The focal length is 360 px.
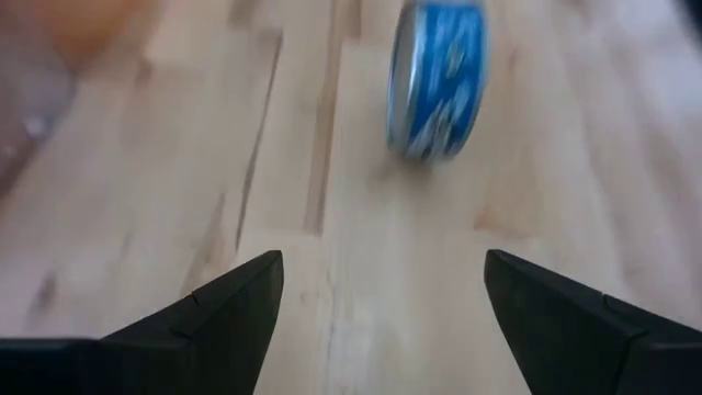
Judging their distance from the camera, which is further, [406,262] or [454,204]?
[454,204]

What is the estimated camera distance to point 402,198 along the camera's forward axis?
0.210 metres

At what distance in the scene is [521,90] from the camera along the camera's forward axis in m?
0.263

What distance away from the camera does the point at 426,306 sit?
183 mm

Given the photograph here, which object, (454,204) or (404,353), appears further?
(454,204)

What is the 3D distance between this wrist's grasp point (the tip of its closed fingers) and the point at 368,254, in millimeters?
83

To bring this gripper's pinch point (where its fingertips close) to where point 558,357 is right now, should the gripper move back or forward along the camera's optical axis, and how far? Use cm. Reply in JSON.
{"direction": "back", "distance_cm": 3.4}

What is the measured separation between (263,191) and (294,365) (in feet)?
0.303

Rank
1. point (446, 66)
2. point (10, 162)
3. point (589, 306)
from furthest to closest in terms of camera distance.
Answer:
point (10, 162) > point (446, 66) > point (589, 306)

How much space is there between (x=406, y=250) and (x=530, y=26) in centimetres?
23.7

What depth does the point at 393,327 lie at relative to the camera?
0.176 metres

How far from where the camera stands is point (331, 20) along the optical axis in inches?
10.71

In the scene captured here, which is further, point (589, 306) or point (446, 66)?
point (446, 66)

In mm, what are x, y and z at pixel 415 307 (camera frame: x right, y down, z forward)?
(31, 55, 182)

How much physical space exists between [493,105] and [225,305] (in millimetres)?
238

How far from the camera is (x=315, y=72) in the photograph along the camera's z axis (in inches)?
9.67

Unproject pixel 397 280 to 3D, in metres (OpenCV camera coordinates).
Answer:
(0.023, 0.042, 0.187)

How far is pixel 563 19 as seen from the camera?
1.015 ft

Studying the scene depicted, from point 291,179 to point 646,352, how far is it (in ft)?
0.574

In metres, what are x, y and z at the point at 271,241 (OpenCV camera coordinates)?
(-0.044, 0.022, 0.188)

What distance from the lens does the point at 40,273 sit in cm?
16.7

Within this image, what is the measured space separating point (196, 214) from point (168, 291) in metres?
0.041

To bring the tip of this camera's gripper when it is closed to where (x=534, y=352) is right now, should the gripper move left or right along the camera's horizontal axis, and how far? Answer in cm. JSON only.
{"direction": "right", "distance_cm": 3.3}

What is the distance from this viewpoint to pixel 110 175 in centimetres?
19.4

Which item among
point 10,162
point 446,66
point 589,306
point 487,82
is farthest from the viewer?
point 487,82

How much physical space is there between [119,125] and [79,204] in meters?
0.053

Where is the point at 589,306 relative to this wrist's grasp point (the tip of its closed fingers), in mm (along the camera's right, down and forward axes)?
(37, 2, -40)
